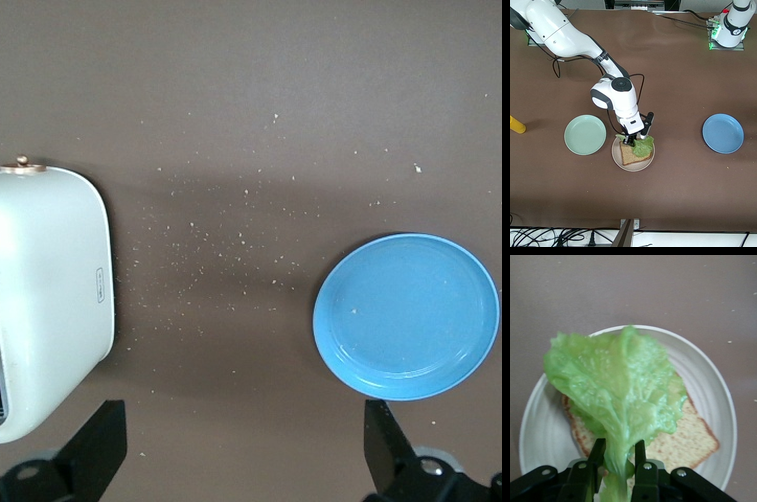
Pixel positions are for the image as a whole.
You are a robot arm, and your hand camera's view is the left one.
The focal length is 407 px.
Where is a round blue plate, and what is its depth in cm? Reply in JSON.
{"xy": [407, 316], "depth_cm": 45.4}
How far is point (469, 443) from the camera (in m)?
0.505
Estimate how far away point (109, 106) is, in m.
0.411
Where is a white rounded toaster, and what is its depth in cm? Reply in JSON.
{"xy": [33, 303], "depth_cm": 31.6}
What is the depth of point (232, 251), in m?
0.450
